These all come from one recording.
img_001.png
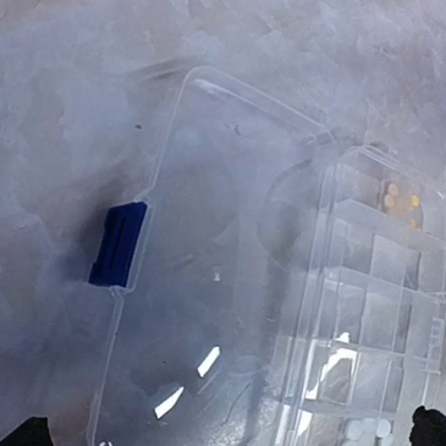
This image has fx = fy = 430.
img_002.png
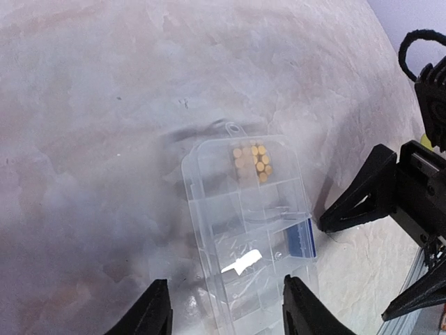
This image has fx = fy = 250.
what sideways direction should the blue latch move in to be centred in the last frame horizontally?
Left
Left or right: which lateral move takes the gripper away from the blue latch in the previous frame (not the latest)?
Right
